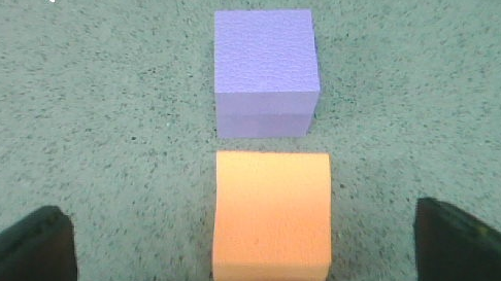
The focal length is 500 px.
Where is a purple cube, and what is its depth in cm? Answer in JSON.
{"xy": [266, 59], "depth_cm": 29.4}
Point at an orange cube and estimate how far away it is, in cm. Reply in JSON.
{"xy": [273, 216], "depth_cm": 24.8}
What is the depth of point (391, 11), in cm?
39.0
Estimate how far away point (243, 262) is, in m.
0.237
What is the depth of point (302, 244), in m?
0.241
